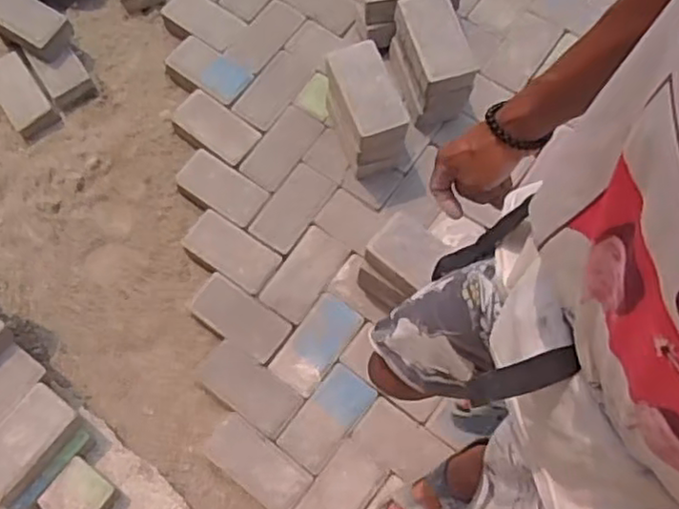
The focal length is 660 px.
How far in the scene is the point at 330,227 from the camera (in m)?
1.382

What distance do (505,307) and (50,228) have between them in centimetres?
114.7

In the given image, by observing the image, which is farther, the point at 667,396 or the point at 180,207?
the point at 180,207

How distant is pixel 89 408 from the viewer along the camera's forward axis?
1.256m

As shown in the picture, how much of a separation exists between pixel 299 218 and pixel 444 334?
0.739 meters

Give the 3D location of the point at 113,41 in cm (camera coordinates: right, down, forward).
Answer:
(-54.6, -51.2, 154.8)

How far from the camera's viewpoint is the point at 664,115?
0.279 metres

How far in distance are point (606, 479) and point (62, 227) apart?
1248 millimetres

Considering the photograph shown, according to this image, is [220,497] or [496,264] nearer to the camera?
[496,264]

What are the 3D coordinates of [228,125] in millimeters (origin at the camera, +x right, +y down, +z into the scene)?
(-249, -283, 1444)

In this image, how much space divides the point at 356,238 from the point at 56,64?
816 mm

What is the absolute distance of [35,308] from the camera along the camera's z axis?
1.340 m

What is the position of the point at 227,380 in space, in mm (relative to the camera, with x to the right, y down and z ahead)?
(-228, 253, 1297)

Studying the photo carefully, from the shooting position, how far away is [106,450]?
119.9cm

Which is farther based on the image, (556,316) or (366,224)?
(366,224)

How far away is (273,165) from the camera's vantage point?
142.5 cm

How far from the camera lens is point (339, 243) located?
1.367 m

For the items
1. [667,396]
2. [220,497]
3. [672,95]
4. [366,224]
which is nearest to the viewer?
[672,95]

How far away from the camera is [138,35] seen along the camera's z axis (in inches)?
61.47

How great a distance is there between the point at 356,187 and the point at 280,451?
56.1 cm

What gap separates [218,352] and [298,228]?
0.305 m

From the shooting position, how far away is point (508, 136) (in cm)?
60.8

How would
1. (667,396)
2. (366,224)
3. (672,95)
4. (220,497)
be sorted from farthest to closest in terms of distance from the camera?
(366,224) > (220,497) > (667,396) > (672,95)
